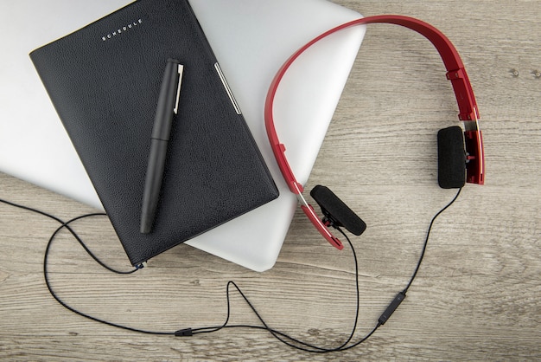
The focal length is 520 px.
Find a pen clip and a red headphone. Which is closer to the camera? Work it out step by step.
Pen clip: at (179, 87), depth: about 38.5 cm
Red headphone: at (456, 146), depth: about 44.0 cm
Depths: 38.5 < 44.0
Closer: pen clip
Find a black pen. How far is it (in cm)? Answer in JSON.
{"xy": [160, 140], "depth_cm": 38.5}
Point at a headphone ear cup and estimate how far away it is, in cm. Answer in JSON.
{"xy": [451, 158], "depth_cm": 44.2}
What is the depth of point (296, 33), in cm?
39.6
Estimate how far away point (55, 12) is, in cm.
41.4
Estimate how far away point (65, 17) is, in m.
0.41
